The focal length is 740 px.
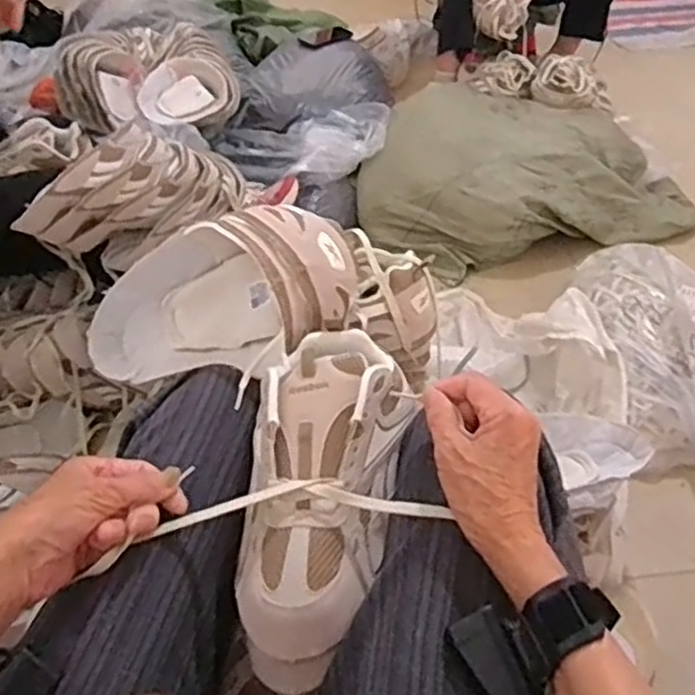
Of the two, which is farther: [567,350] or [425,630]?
[567,350]

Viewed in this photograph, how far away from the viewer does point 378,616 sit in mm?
505

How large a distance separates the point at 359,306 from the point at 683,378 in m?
0.64

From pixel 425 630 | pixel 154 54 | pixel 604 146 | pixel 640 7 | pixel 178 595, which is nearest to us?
pixel 425 630

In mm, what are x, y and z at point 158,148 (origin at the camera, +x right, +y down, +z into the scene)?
(-277, -293, 1063)

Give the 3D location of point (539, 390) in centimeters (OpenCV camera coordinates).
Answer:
(30.5, 6.3, 117.3)

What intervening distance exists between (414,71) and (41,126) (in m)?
1.28

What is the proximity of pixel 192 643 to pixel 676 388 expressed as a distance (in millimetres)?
827

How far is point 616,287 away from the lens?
49.36 inches

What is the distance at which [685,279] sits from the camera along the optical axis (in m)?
1.23

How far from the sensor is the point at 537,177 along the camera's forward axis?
4.783ft

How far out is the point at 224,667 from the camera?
23.17 inches

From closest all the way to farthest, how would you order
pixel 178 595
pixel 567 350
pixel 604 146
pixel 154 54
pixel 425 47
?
pixel 178 595
pixel 567 350
pixel 604 146
pixel 154 54
pixel 425 47

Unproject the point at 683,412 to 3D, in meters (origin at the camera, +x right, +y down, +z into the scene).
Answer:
(0.490, 0.091, 1.076)

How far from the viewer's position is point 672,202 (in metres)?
1.53

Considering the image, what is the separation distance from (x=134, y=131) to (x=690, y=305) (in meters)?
0.89

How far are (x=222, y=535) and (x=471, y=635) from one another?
0.658ft

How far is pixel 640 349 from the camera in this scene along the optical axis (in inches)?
44.63

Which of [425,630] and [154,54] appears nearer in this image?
[425,630]

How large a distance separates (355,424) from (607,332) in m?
0.75

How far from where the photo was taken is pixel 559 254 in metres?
1.49

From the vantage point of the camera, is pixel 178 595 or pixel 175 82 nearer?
pixel 178 595

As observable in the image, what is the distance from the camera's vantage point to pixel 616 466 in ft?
3.12
